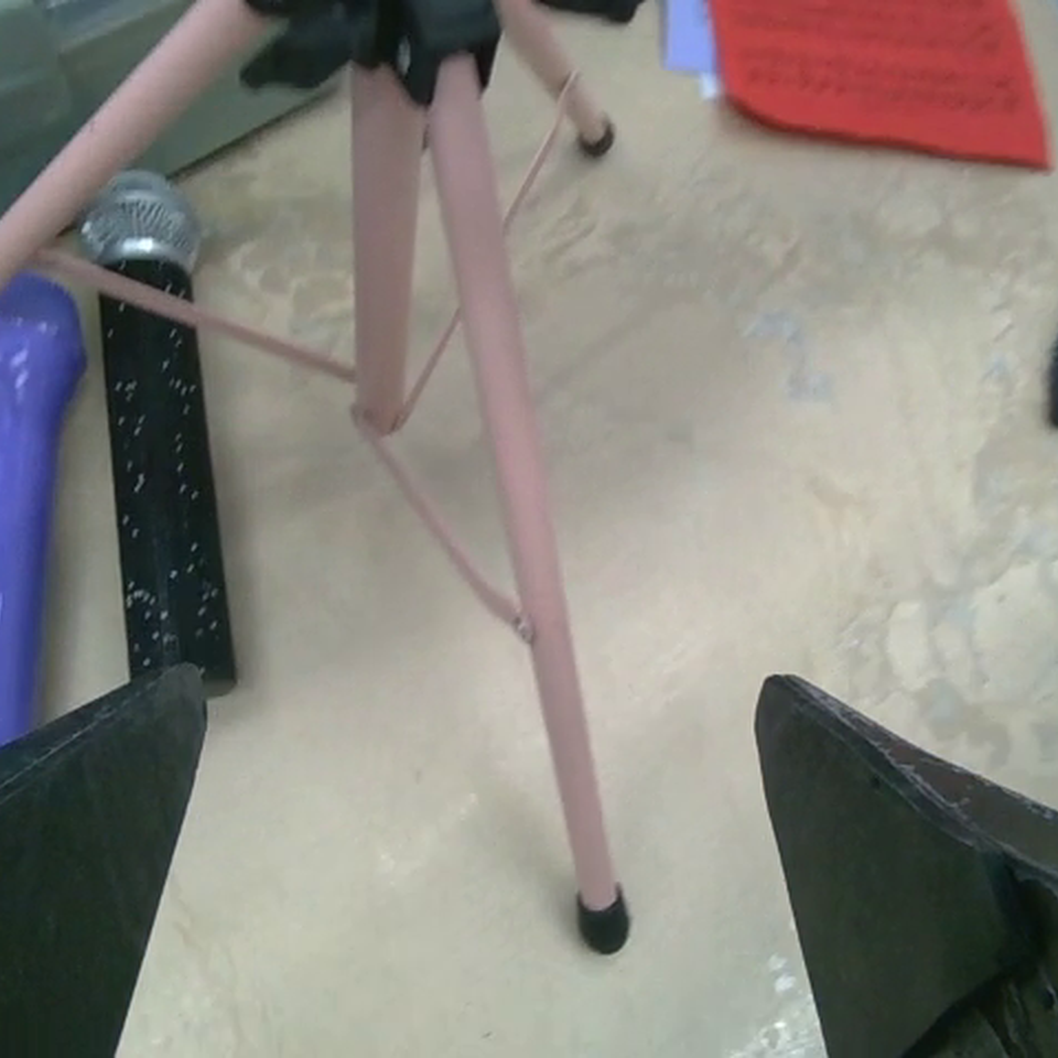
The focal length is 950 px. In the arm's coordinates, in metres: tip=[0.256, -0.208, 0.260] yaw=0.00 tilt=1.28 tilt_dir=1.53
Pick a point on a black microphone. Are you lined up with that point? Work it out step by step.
Black microphone: at (139, 230)
Going straight down, the gripper lands at: (414, 864)
Offset right in the picture ~ -0.130 m
Offset up in the picture ~ 0.247 m
Picture right, in the arm's axes = (cos(yaw), sin(yaw)) = (cos(0.00), sin(0.00)) = (1.000, 0.000)
Picture up, in the arm's axes = (-sin(yaw), cos(yaw)) = (0.000, 1.000)
Move = offset right * picture right + offset up * picture up = -0.130 * (1.000, 0.000) + 0.247 * (0.000, 1.000) = (-0.130, 0.247) m
Goal = tip + move = (0.256, -0.208) + (-0.130, 0.247) = (0.126, 0.039) m
Length of the move = sqrt((-0.130)**2 + 0.247**2) = 0.279 m
Lined up (within 0.02 m)? 0.279 >= 0.02, so no
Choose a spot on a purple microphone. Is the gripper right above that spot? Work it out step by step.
Purple microphone: at (23, 340)
Going straight down, the gripper lands at: (414, 864)
Offset right in the picture ~ -0.166 m
Offset up in the picture ~ 0.188 m
Picture right, in the arm's axes = (cos(yaw), sin(yaw)) = (cos(0.00), sin(0.00)) = (1.000, 0.000)
Picture up, in the arm's axes = (-sin(yaw), cos(yaw)) = (0.000, 1.000)
Move = offset right * picture right + offset up * picture up = -0.166 * (1.000, 0.000) + 0.188 * (0.000, 1.000) = (-0.166, 0.188) m
Goal = tip + move = (0.256, -0.208) + (-0.166, 0.188) = (0.090, -0.020) m
Length of the move = sqrt((-0.166)**2 + 0.188**2) = 0.251 m
Lined up (within 0.02 m)? 0.251 >= 0.02, so no
